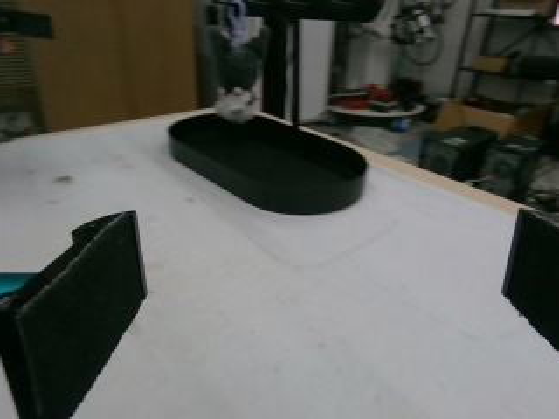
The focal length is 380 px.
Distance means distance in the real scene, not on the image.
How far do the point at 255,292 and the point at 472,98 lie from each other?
2.844m

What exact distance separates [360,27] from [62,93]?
6.928 ft

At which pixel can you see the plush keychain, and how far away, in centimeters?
(236, 74), 51.0 centimeters

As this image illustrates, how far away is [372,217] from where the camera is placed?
1.240 feet

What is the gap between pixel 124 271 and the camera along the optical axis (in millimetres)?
84

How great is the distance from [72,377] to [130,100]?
2105mm

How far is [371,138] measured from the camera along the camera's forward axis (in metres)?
2.728

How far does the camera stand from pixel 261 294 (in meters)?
0.273

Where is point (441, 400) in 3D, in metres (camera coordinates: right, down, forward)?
(0.087, 0.103, 0.203)

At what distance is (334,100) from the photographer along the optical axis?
298.0 centimetres

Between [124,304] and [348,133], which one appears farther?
[348,133]

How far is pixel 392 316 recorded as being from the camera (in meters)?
0.257

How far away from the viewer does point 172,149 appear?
491mm

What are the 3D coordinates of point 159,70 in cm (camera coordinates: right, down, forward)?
(-62.9, -73.2, 199.8)

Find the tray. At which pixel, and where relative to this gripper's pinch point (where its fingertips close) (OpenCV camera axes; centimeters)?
(280, 171), offset (-0.9, -5.3, 35.6)

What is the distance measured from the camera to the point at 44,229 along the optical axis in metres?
0.340

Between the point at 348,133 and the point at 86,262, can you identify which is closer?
the point at 86,262

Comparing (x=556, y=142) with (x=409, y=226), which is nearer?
(x=409, y=226)

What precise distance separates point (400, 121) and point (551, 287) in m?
3.036
